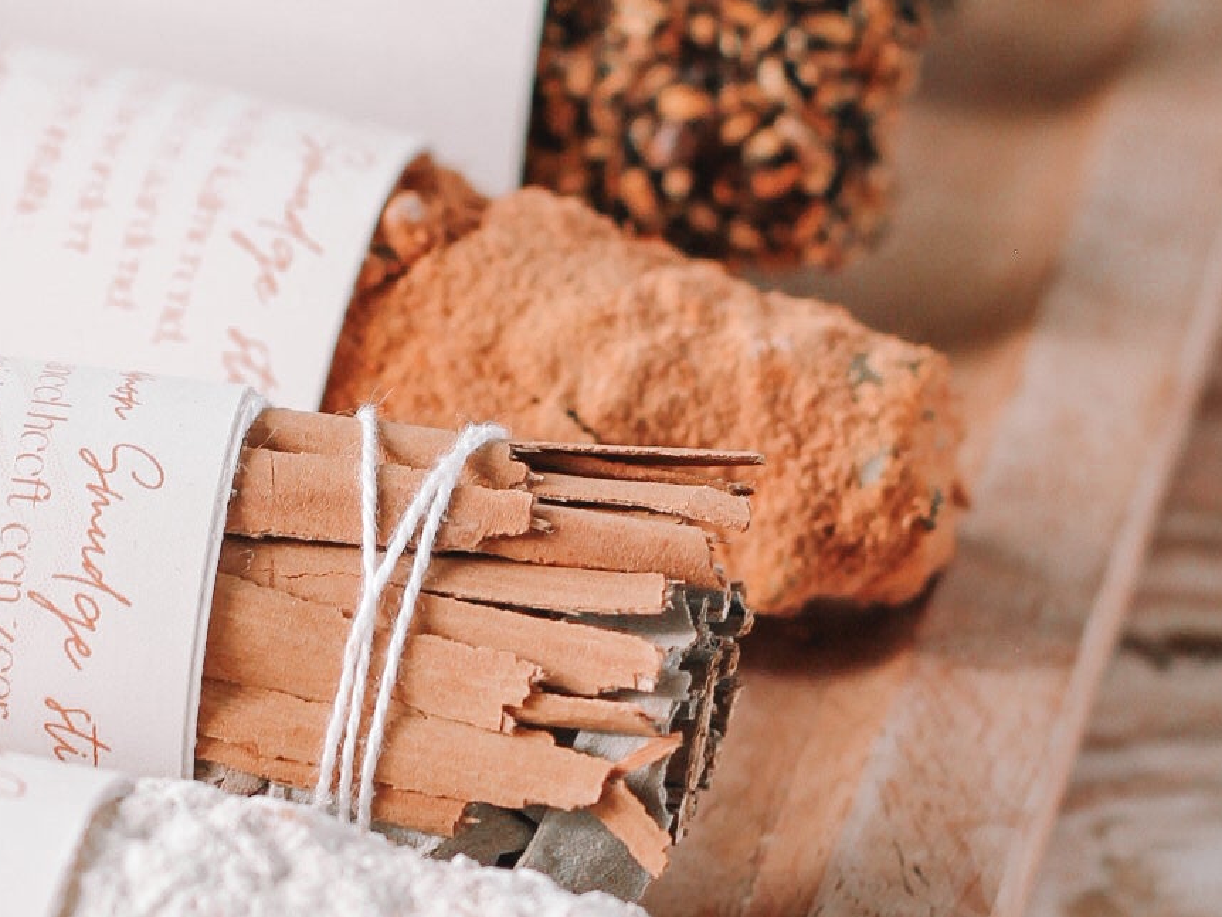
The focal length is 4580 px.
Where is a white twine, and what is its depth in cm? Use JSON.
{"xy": [366, 620], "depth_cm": 32.9}
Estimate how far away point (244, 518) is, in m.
0.333
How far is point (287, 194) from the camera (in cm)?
36.0
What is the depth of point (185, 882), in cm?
31.1
